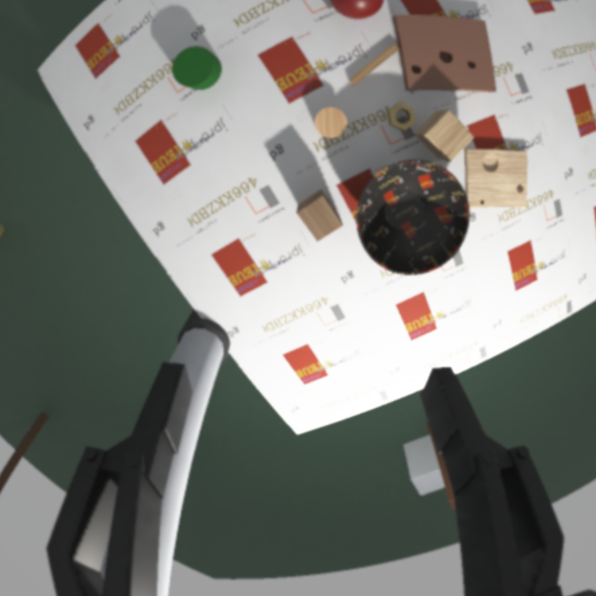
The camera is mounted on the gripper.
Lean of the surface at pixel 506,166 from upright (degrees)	90
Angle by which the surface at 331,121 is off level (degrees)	0
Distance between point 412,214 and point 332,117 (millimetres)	171
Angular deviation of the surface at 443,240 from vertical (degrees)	38
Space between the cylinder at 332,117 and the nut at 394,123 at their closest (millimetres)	56
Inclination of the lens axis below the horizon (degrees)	62
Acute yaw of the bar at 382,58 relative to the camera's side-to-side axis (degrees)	44
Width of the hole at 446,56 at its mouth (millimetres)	20
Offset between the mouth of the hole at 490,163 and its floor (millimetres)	6
